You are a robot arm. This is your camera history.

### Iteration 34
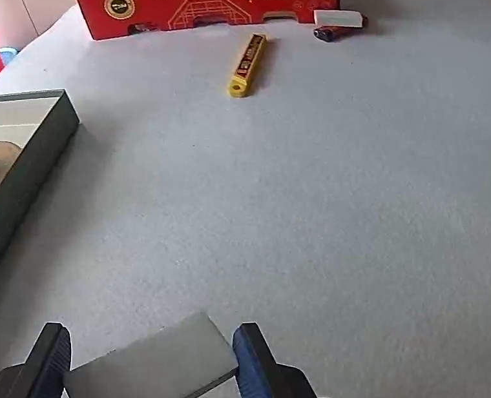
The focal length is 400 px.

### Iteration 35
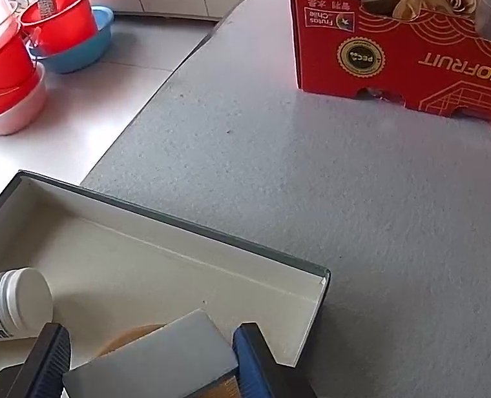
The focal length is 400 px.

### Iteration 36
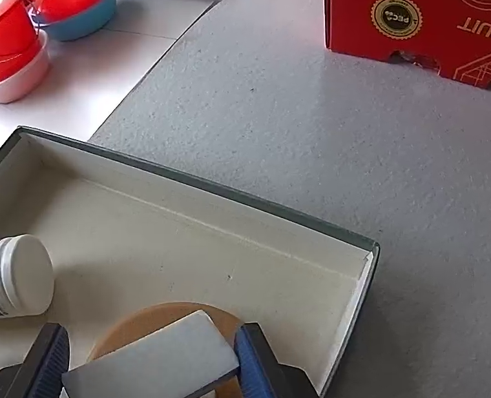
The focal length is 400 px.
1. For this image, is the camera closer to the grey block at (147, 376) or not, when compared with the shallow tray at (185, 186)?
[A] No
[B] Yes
[B] Yes
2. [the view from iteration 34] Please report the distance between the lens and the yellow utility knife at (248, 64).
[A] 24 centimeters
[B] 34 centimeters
[B] 34 centimeters
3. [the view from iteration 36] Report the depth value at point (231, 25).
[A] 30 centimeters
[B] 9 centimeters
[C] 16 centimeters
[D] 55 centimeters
[A] 30 centimeters
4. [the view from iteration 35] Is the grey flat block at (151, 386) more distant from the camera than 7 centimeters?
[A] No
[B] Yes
[B] Yes
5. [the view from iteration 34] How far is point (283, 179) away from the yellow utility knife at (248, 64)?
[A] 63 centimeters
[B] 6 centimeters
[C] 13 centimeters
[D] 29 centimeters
[C] 13 centimeters
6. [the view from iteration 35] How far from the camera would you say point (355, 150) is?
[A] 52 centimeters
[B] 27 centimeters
[B] 27 centimeters
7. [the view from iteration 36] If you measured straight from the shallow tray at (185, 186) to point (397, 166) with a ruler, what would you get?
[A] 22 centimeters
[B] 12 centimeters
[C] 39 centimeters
[B] 12 centimeters
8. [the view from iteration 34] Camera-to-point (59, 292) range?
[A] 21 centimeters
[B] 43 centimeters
[A] 21 centimeters
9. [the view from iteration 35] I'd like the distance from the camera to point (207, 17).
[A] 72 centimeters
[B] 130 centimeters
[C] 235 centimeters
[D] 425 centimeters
[B] 130 centimeters
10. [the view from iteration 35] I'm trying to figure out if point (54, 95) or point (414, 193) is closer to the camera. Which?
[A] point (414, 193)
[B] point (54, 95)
[A] point (414, 193)
